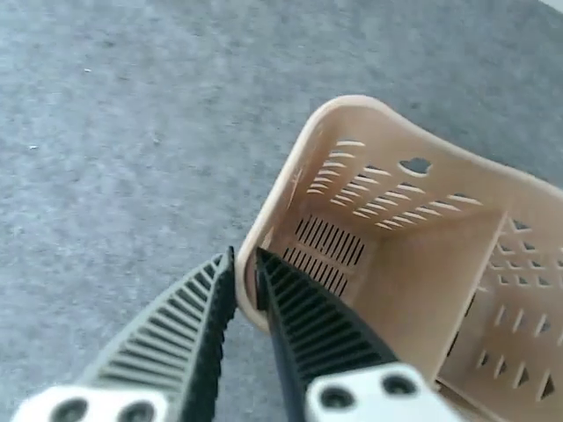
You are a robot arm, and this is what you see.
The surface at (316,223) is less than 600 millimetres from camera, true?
yes
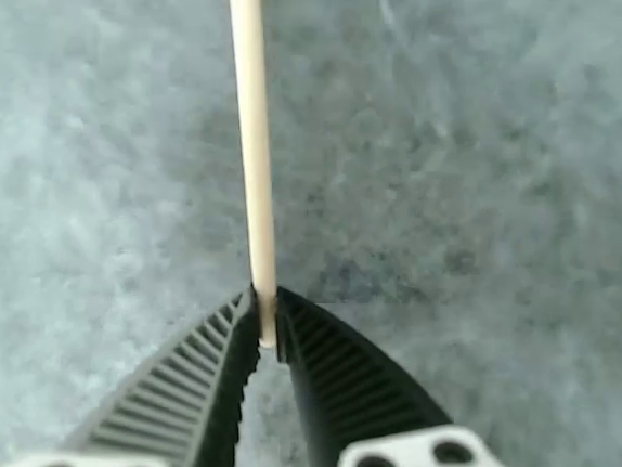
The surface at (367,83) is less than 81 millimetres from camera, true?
no
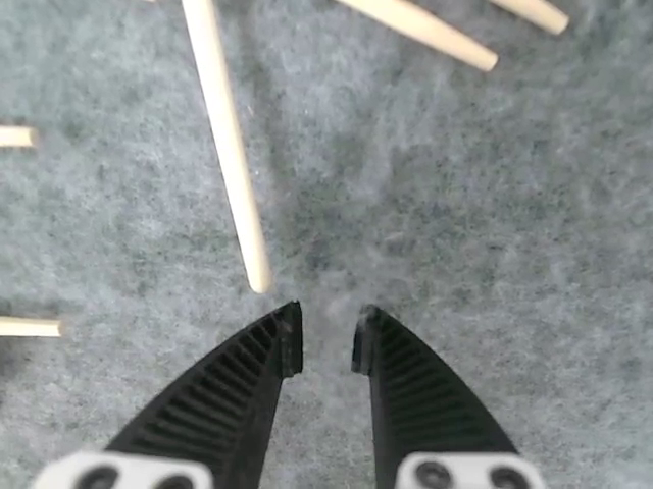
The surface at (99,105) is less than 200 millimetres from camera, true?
yes
